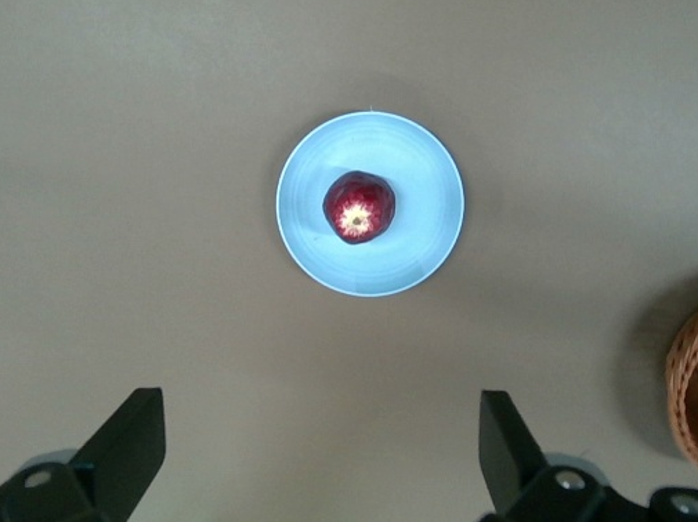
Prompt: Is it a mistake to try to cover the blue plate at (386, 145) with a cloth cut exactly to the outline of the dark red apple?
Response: Yes

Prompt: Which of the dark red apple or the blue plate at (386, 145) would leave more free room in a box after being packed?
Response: The dark red apple

